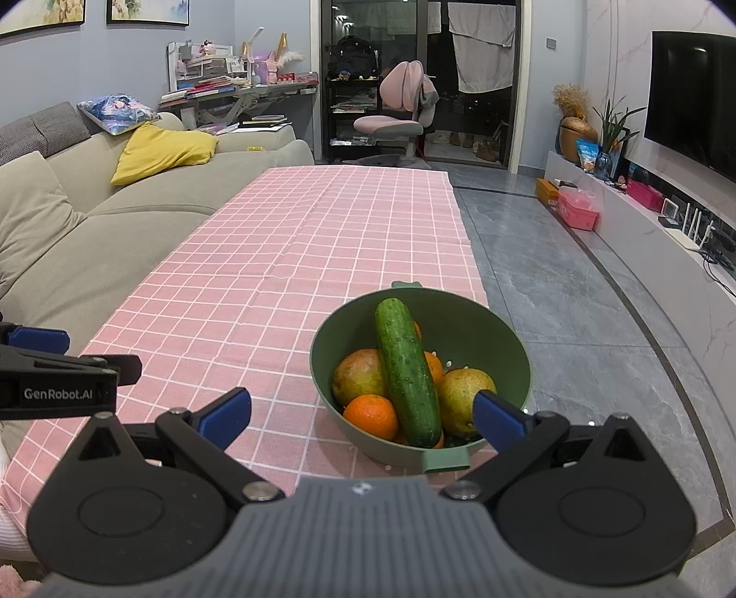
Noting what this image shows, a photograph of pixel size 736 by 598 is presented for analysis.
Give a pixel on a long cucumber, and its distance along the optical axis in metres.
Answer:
[407, 373], 0.275 metres

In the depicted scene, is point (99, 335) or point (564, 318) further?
point (564, 318)

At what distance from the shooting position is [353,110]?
2518mm

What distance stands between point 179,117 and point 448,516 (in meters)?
2.355

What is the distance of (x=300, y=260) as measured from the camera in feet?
1.915

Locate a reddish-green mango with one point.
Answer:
(357, 375)

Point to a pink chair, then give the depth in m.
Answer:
(394, 123), 2.058 m

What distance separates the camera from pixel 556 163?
2.249 meters

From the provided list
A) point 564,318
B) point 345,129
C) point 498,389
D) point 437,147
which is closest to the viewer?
point 498,389

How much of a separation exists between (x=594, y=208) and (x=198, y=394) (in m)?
2.220

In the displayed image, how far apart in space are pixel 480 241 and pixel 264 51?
2.465m

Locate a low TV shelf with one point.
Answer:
(667,239)

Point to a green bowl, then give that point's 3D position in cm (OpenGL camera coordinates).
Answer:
(506, 341), at (14.2, -3.1, -32.4)

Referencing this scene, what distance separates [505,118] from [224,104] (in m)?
2.808

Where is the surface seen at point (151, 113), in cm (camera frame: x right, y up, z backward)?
(-104.5, 96.3, -124.2)

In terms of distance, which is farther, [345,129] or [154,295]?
[345,129]

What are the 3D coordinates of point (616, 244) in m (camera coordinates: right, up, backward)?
(1.412, 0.369, -1.527)

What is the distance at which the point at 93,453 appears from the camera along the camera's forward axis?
0.063 meters

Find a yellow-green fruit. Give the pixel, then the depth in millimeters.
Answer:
(465,391), 284 millimeters

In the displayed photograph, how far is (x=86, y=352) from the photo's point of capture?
39.4 cm

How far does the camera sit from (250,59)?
2.101 metres

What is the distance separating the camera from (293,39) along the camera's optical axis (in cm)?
221.9

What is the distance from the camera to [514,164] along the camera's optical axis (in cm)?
269.8
